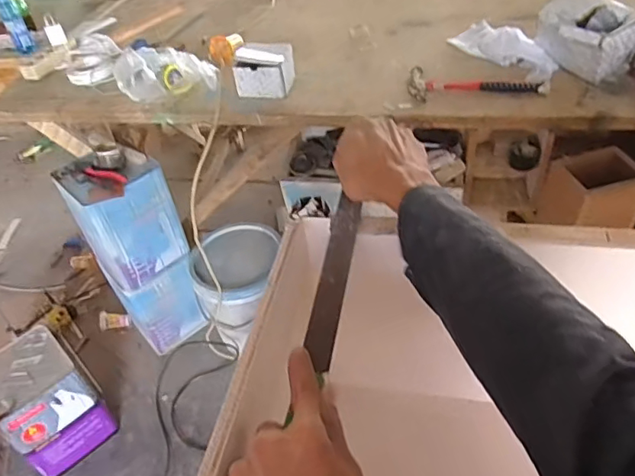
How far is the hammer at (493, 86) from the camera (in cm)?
127.2
